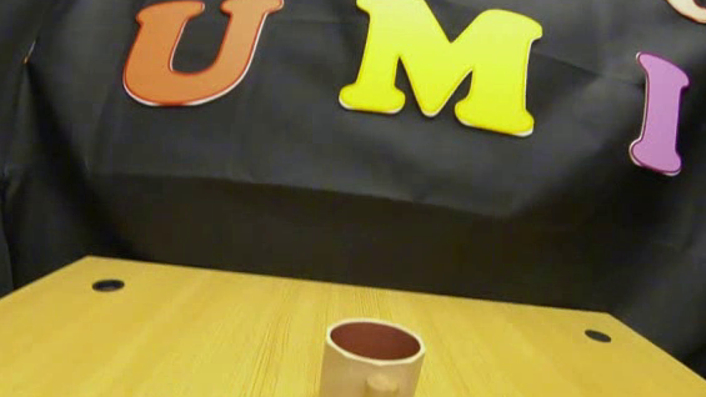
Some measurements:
Q: In terms of depth, which comes first from the camera: the beige cup @ (367, 388) or the point at (550, 380)?
A: beige cup @ (367, 388)
Q: Less than 60 in between the lens and the point at (661, 120)?
A: yes
Q: does the camera sit more than 20 in from the point at (517, 301)
A: yes
Q: Distance of the point at (278, 222) from camera < 20 in?
A: no
